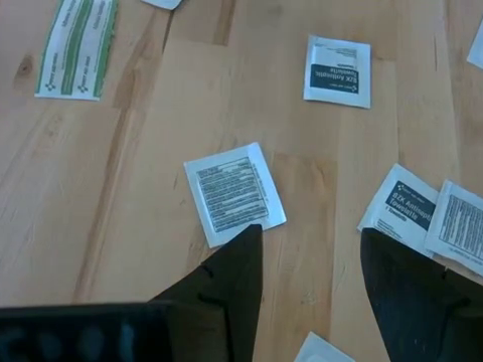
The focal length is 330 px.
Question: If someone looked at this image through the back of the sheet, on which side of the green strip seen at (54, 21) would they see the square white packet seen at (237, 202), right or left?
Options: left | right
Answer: left

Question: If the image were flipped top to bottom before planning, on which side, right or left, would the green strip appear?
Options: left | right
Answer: left

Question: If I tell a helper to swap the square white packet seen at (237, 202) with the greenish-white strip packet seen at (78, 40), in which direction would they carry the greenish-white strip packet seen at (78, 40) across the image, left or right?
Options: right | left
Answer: right

